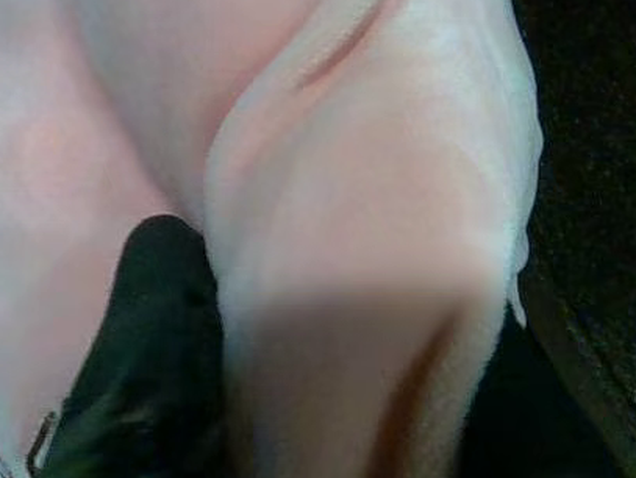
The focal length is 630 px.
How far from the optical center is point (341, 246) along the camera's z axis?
62 millimetres

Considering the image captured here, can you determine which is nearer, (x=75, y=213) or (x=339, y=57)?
(x=339, y=57)

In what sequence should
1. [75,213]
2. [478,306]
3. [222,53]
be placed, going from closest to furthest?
1. [478,306]
2. [222,53]
3. [75,213]

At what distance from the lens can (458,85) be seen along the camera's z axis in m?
0.068

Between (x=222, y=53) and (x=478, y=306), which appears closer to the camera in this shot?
(x=478, y=306)

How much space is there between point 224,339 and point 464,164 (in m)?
0.030

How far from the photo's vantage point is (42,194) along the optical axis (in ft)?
0.374

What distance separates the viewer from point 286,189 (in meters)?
0.066

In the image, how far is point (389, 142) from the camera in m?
0.064

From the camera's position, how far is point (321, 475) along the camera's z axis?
0.195 feet

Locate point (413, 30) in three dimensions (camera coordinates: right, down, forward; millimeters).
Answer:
(11, -23, 71)

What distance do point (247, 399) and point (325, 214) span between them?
0.065 ft

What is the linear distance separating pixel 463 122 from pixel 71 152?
7.6cm

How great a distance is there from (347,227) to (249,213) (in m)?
0.013

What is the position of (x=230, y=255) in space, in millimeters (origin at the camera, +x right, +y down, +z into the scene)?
(-10, 2, 70)

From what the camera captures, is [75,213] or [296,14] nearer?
[296,14]

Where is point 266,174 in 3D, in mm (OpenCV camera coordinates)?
(-6, -7, 69)

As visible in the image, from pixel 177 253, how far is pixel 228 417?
22 mm

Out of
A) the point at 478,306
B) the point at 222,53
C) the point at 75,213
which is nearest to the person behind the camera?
the point at 478,306

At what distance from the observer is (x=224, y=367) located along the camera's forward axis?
0.065 metres

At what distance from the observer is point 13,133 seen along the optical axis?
120mm

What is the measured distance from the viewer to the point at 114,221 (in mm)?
106
